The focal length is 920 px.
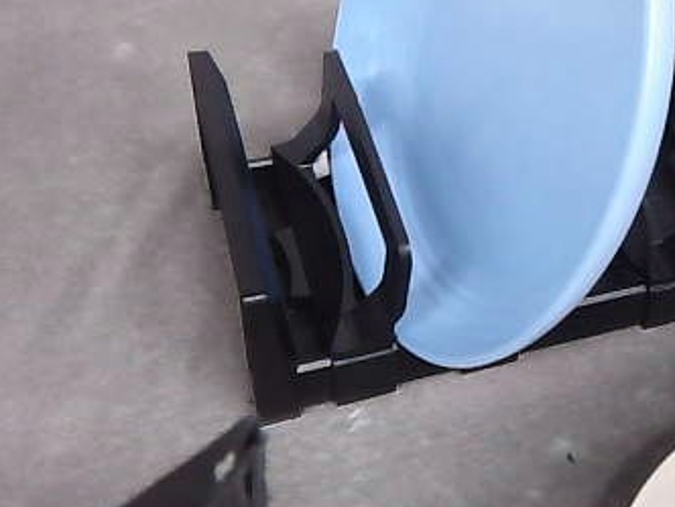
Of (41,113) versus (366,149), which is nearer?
(366,149)

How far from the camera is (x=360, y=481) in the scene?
13.32 inches

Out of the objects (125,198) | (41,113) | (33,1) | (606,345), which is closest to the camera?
(606,345)

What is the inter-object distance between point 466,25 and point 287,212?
110mm

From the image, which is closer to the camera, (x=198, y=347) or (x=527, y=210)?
(x=527, y=210)

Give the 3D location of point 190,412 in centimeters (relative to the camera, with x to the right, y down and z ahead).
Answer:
(-5.3, 5.8, 35.7)

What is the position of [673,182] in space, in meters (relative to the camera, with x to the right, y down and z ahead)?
(0.145, -0.031, 0.385)

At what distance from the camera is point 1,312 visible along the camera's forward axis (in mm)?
386

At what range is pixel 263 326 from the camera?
11.93 inches

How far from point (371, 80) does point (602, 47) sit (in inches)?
5.36

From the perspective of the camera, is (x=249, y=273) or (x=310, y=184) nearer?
(x=249, y=273)

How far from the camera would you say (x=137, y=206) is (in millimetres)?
417

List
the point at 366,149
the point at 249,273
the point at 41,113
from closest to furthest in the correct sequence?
1. the point at 249,273
2. the point at 366,149
3. the point at 41,113

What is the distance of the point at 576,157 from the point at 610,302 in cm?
9.1

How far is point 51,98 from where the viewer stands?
0.459m

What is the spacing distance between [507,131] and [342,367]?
0.105 meters

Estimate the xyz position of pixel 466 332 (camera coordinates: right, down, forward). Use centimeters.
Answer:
(4.4, 2.8, 31.7)

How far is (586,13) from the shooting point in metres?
0.285

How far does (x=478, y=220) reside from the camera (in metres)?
0.344

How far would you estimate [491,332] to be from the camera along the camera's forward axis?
30.0 centimetres

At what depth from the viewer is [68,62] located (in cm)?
47.4

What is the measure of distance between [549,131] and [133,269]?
0.185 m

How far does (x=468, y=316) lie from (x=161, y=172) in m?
0.173
